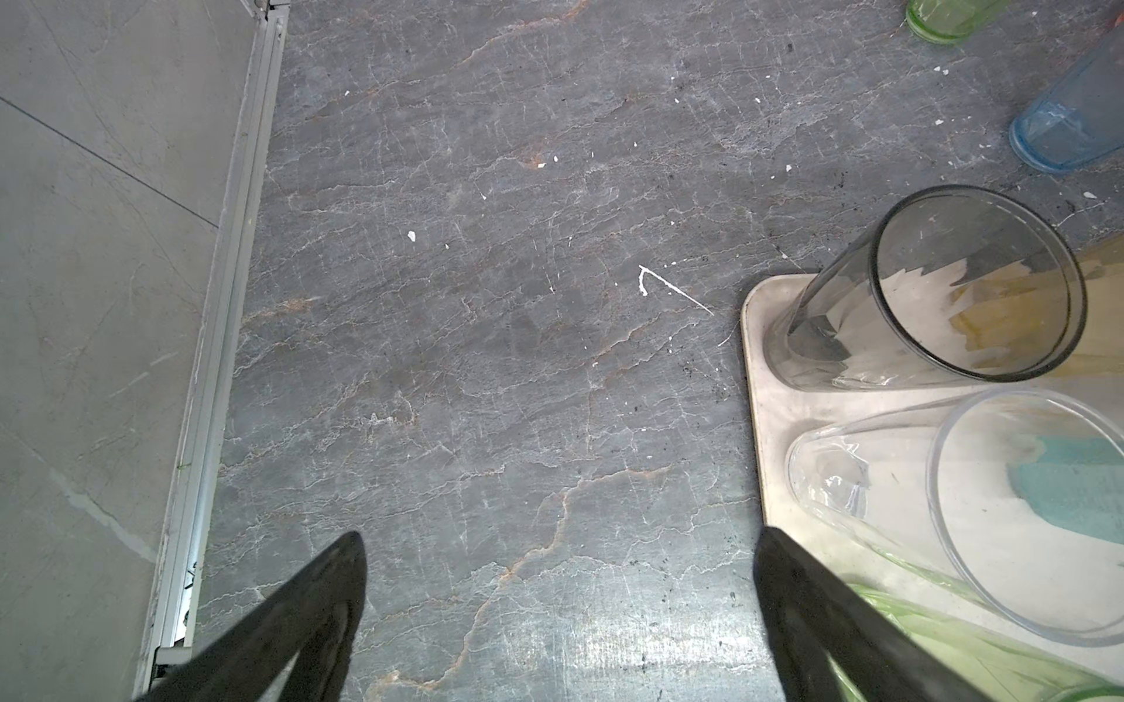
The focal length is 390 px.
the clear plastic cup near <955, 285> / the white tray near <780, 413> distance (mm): 123
